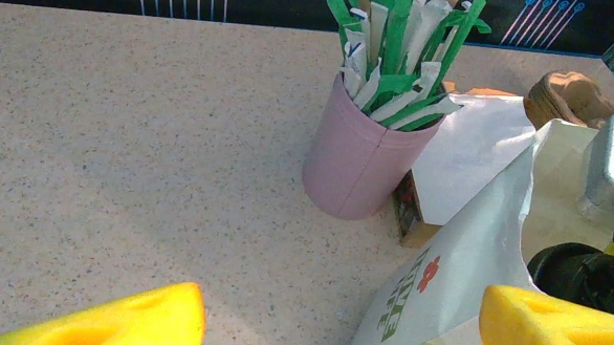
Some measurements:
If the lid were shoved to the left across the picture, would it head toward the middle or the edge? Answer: the middle
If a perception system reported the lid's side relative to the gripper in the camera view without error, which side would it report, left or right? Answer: right
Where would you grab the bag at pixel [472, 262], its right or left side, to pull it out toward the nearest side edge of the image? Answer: right
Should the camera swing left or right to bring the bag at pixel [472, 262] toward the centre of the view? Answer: right
